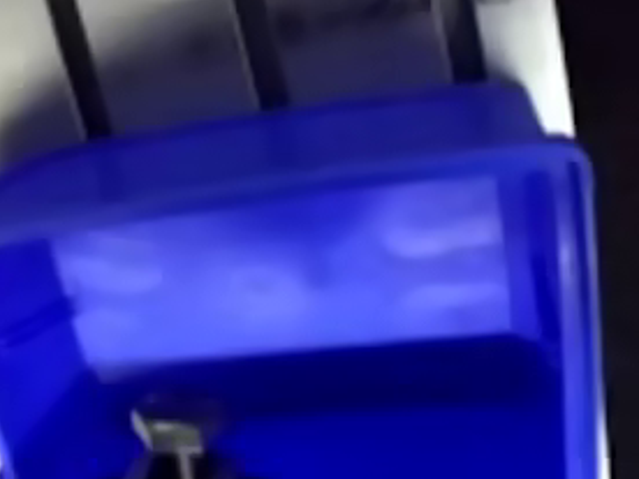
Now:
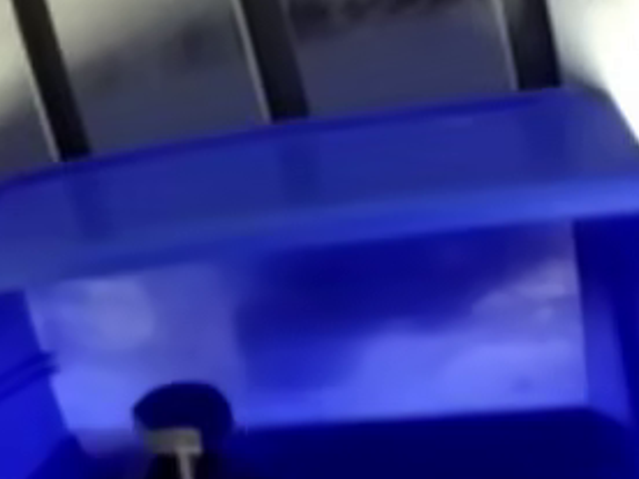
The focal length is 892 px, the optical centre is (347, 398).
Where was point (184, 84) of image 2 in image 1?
[190, 79]
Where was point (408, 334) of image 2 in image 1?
[367, 276]
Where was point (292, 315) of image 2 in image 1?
[275, 263]
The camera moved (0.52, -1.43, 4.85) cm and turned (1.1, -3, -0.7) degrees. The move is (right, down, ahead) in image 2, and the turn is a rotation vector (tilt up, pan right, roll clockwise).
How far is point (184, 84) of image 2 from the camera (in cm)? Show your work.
Match in image 1: (190, 79)
Lens distortion: too large to triangulate
Depth ≈ 17.4 cm
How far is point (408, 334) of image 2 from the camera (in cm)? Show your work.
Match in image 1: (367, 276)
Lens distortion: small
With the camera's turn undone = (367, 276) rotated by (-1.1, 3, 0.7) degrees = (415, 294)
Shift in y = 294 − 334 = -40 px
Pixels from centre = 294 − 398 = -104 px
Depth = (focal length × move down − pixels from centre × move ahead) / shift = (892 × (-1.43) − (-104) × 4.85) / (-40) = (-1275.56 − (-504.4)) / (-40) = -771.16 / (-40) = 19.3 cm
